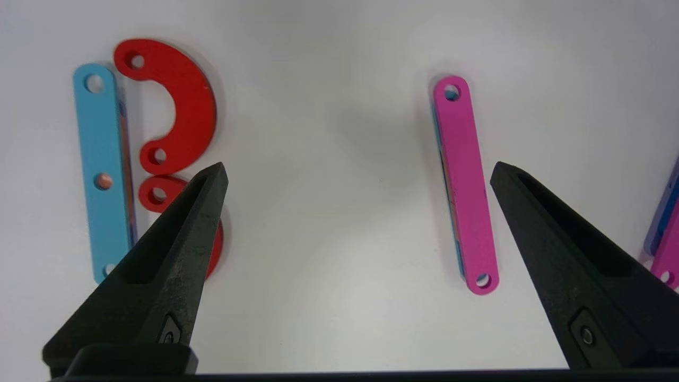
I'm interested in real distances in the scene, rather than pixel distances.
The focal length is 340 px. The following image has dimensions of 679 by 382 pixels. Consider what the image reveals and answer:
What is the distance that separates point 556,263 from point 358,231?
0.128 m

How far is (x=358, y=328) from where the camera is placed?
215mm

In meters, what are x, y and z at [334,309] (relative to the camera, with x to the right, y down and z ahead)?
(-0.001, 0.075, 0.212)

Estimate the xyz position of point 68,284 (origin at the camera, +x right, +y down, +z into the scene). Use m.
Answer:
(-0.158, 0.057, 0.199)

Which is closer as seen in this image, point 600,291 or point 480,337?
point 600,291

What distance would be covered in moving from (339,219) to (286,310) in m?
0.066

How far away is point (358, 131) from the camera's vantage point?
199 millimetres

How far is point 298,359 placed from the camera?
215 millimetres

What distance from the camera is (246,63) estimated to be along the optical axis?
7.48 inches

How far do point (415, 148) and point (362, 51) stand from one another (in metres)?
0.063

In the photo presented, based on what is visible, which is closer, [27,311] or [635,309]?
[635,309]

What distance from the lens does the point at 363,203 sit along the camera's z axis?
20.5 cm

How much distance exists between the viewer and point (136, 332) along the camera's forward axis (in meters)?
0.064

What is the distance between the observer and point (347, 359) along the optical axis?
21.7 cm

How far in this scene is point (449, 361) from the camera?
22.2 centimetres

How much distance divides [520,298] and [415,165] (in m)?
0.113

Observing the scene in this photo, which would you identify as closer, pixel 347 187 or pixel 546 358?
pixel 347 187

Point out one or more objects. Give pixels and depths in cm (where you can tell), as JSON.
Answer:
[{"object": "single pink strip", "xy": [467, 185], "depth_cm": 19.8}, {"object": "red half-rings", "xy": [177, 106]}]
